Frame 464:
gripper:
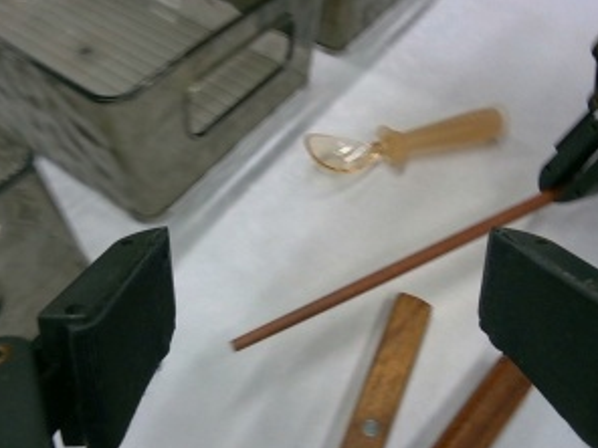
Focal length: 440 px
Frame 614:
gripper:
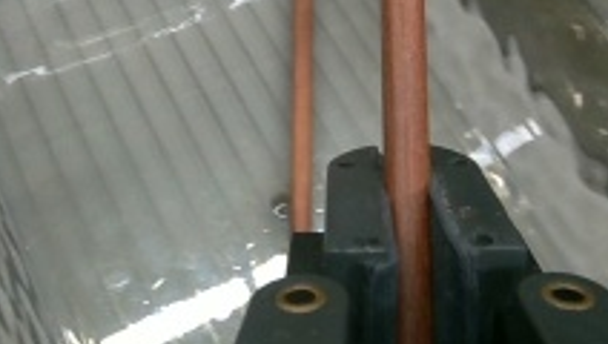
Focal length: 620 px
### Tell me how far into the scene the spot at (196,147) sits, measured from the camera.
20.6 cm.

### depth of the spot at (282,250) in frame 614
19.3 cm.

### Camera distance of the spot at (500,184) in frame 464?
25.0 cm.

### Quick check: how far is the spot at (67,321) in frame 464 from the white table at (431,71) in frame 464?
30.0 cm.

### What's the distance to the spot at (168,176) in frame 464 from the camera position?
20.3 cm.

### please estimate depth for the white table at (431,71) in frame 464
30.7 cm.

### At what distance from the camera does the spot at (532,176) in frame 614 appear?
20.7 cm.

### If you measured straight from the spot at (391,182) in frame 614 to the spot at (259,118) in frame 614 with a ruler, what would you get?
12.4 cm.

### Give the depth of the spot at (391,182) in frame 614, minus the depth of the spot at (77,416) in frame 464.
2.8 cm.

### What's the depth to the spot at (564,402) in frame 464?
7.6 cm.

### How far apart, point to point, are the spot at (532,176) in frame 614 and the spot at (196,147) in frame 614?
11.3 cm.

